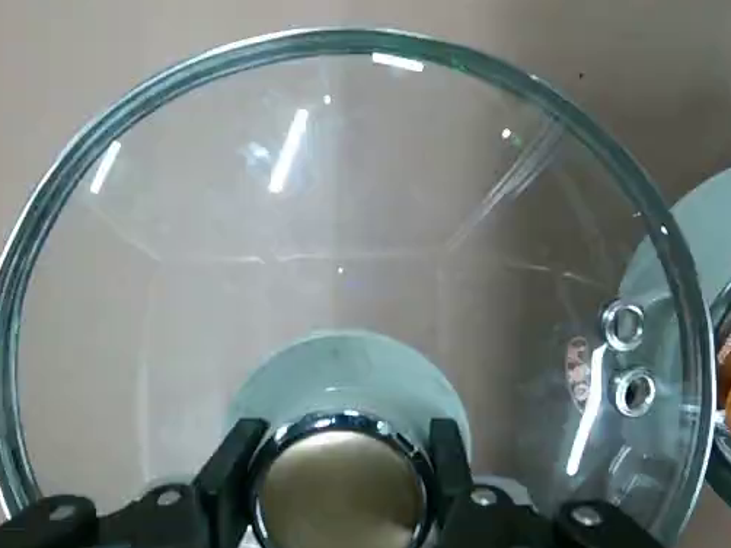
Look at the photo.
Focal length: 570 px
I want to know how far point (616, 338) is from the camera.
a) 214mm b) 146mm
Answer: a) 214mm
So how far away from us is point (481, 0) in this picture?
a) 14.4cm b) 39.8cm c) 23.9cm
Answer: b) 39.8cm
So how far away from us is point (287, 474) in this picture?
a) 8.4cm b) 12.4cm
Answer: b) 12.4cm
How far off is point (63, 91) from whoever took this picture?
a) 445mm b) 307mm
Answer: a) 445mm
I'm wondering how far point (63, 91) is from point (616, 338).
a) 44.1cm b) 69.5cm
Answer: a) 44.1cm
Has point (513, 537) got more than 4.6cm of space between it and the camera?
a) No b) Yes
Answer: b) Yes
